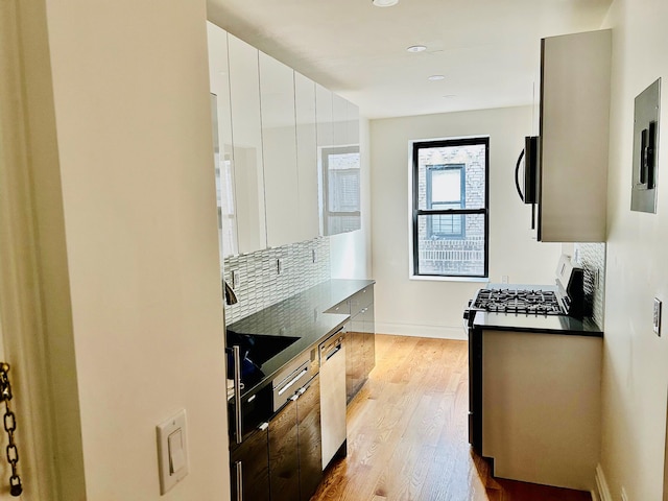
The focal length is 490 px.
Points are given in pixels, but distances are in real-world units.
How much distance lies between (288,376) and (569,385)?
59.5 inches

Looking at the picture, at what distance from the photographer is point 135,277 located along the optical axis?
2.48 ft

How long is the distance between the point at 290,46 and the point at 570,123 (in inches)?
63.2

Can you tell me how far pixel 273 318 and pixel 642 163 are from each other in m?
2.10

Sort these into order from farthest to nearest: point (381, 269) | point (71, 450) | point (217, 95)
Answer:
1. point (381, 269)
2. point (217, 95)
3. point (71, 450)

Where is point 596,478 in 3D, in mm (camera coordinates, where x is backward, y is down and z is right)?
(-2555, 1186, 1366)

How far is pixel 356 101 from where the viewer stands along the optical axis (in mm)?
4535

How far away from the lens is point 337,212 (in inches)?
142

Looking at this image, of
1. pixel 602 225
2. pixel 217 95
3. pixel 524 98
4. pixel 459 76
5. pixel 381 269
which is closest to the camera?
pixel 217 95

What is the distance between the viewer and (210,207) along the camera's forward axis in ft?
3.17

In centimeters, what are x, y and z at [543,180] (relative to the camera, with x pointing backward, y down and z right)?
(-260, -37, 111)

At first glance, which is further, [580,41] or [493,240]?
[493,240]

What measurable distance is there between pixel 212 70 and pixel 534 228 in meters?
2.01

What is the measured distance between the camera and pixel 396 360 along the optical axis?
190 inches

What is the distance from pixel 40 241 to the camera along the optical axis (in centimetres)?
63

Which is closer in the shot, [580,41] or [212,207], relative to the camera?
[212,207]

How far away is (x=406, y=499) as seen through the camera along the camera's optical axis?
2.59 m

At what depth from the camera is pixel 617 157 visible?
2307mm

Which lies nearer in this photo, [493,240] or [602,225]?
[602,225]

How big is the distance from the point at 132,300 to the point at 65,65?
34 cm

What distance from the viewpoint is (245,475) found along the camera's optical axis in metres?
1.90

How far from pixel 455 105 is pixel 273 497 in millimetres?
3982

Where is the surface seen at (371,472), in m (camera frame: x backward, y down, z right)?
(-2.86, 1.29, 0.22)
